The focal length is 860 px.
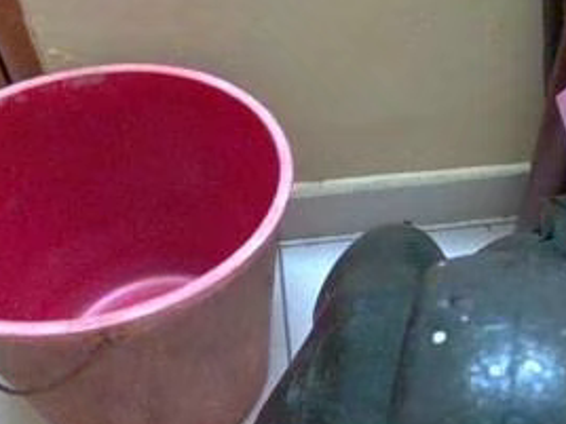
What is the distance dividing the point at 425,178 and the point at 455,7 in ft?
0.680

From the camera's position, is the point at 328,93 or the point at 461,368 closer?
the point at 461,368

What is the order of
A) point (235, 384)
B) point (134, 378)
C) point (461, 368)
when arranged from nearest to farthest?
1. point (461, 368)
2. point (134, 378)
3. point (235, 384)

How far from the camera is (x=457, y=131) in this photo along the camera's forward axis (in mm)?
861

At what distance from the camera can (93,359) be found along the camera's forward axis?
64.5 centimetres

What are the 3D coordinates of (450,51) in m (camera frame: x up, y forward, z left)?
(0.150, 0.788, -0.158)

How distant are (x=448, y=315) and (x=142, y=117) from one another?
734 millimetres

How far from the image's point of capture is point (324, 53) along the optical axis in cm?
78.7

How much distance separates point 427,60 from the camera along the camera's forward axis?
79.5 cm

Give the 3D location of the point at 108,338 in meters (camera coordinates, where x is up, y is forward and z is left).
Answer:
(-0.089, 0.627, 0.120)

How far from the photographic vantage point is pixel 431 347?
5.9 centimetres

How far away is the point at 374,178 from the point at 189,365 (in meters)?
0.307

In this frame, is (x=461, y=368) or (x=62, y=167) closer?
(x=461, y=368)

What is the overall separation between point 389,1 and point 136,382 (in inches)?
15.06

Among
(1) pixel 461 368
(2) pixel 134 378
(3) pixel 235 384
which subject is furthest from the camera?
(3) pixel 235 384

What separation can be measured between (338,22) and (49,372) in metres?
0.375

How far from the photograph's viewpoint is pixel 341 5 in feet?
2.457

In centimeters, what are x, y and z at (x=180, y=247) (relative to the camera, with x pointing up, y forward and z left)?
(-3.4, 85.6, 9.6)

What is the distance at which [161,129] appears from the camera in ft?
2.566

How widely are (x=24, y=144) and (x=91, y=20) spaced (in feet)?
0.395

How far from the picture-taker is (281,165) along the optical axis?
68.6 cm

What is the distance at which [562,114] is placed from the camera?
2.050 ft

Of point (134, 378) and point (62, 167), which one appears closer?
point (134, 378)
